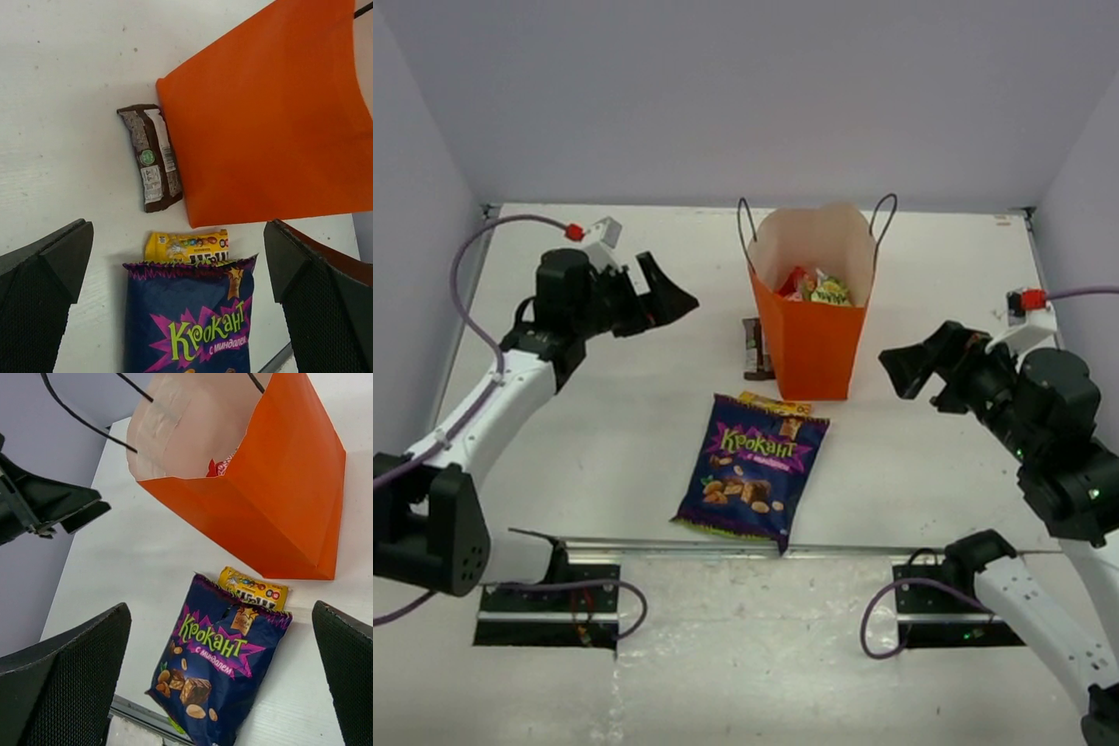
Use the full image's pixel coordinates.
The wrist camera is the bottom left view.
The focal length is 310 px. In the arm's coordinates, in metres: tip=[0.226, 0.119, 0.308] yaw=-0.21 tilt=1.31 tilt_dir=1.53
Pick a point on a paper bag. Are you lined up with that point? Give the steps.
Paper bag: pixel (272, 497)
Going straight down, the gripper lands at: (353, 653)
Gap right in the picture ≈ -0.009 m
Gap up in the picture ≈ 0.118 m
Picture right, in the arm's axes = (cos(yaw), sin(yaw)) = (cos(-0.21), sin(-0.21)) = (0.978, -0.208)
Picture up, in the arm's axes = (-sin(yaw), cos(yaw)) = (0.208, 0.978)
Move = gap right × picture right + gap up × picture up = -0.009 × (0.978, -0.208) + 0.118 × (0.208, 0.978) = (0.016, 0.117) m
Target = tip + move = (0.226, 0.119) + (0.016, 0.117) = (0.242, 0.236) m
Length of the move = √(0.016² + 0.117²) = 0.118 m
Lined up (within 0.02 m)? 0.118 ≥ 0.02, so no
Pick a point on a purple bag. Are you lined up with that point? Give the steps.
Purple bag: pixel (218, 668)
Going straight down, the gripper lands at: (353, 653)
Gap right in the picture ≈ -0.166 m
Gap up in the picture ≈ -0.015 m
Picture right, in the arm's axes = (cos(yaw), sin(yaw)) = (cos(-0.21), sin(-0.21)) = (0.978, -0.208)
Picture up, in the arm's axes = (-sin(yaw), cos(yaw)) = (0.208, 0.978)
Move = gap right × picture right + gap up × picture up = -0.166 × (0.978, -0.208) + (-0.015) × (0.208, 0.978) = (-0.165, 0.020) m
Target = tip + move = (0.226, 0.119) + (-0.165, 0.020) = (0.061, 0.139) m
Length of the move = √((-0.165)² + 0.020²) = 0.166 m
Lined up (within 0.02 m)? 0.166 ≥ 0.02, so no
